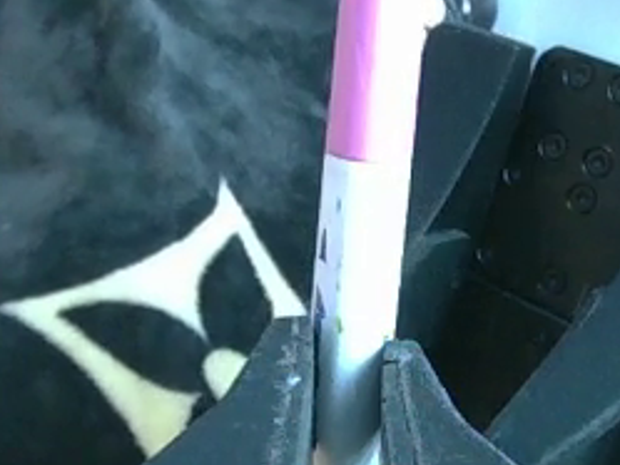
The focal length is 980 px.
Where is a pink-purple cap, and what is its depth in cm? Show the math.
Location: (382, 28)
Endpoints: (334, 46), (421, 55)
Span in the image = sqrt((421 - 334)^2 + (55 - 46)^2) = 87 px
Physical span ≈ 1.2 cm
Distance from the camera = focal length * physical span / span in the image = 980 * 1.2 / 87 = 13.5 cm
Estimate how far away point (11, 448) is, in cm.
33.4
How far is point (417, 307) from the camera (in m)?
0.190
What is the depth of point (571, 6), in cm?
20.6
